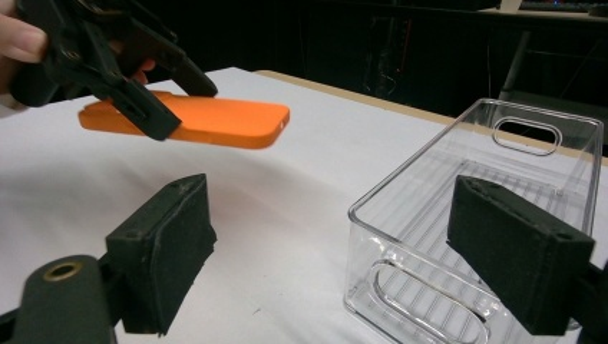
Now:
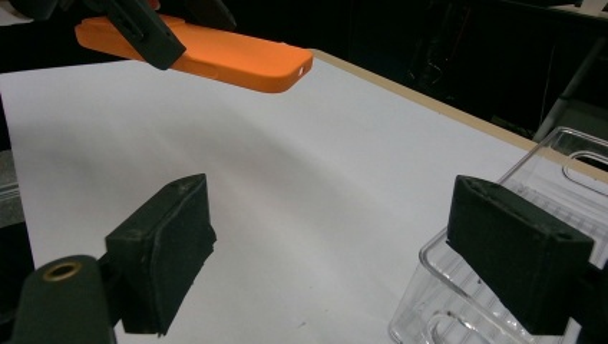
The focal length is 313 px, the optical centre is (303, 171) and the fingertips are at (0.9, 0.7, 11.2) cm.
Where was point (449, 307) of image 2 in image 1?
[385, 256]
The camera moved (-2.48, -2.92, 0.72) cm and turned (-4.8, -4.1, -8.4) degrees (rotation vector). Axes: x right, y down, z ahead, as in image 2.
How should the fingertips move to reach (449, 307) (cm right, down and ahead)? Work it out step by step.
Match in image 1: (385, 256)
Lens distortion: small
With the camera's turn undone = (385, 256) rotated by (4.8, 4.1, 8.4) degrees = (396, 242)
Parallax in y = 242 - 307 = -65 px
Pixels from centre = 242 - 171 = 71 px
Depth = (focal length × move down - pixels from centre × move ahead) / parallax = (313 × (-2.92) - 71 × 0.72) / (-65) = (-913.96 - 51.12) / (-65) = -965.08 / (-65) = 14.8 cm
Right of the camera = (x - centre x) × depth / focal length = (449 - 303) × 14.8 / 313 = 6.9 cm
Down from the camera = (y - centre y) × depth / focal length = (307 - 171) × 14.8 / 313 = 6.4 cm
Offset = (right, down, depth) - fingertips = (6.9, 6.4, 14.8) - (0.9, 0.7, 11.2) = (6.0, 5.7, 3.6) cm
Would the fingertips close on that exact spot? no
